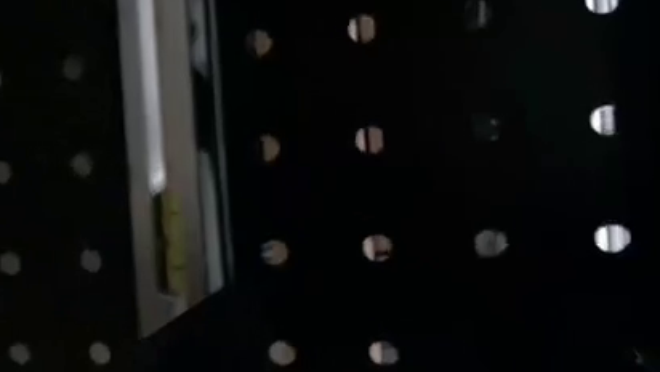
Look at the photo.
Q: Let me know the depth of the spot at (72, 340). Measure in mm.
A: 177
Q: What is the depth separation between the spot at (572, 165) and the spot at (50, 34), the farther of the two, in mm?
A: 23
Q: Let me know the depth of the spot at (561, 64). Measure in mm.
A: 148
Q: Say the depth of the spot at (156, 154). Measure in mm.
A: 160
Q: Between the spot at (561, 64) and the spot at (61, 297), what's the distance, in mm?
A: 178
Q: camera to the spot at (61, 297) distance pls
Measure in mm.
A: 177
